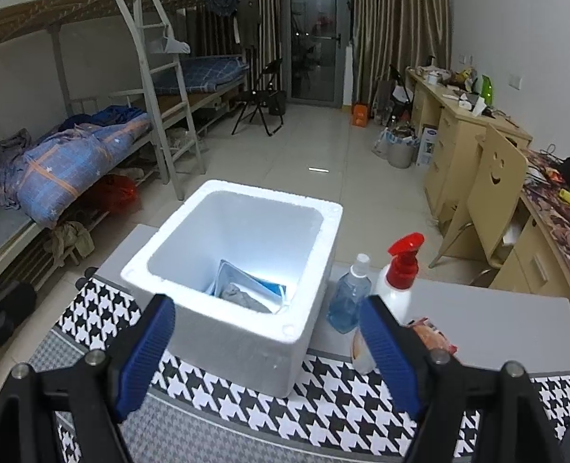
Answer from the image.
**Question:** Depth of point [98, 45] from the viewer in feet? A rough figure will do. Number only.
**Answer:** 6

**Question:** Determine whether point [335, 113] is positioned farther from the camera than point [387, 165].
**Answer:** Yes

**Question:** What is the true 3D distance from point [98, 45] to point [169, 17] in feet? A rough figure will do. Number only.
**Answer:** 4

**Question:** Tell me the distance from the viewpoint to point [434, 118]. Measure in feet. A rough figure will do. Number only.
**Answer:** 7

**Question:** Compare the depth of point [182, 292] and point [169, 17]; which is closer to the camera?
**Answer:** point [182, 292]

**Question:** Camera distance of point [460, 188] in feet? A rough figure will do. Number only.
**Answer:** 5

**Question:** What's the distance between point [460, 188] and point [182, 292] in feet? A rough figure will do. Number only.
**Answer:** 6

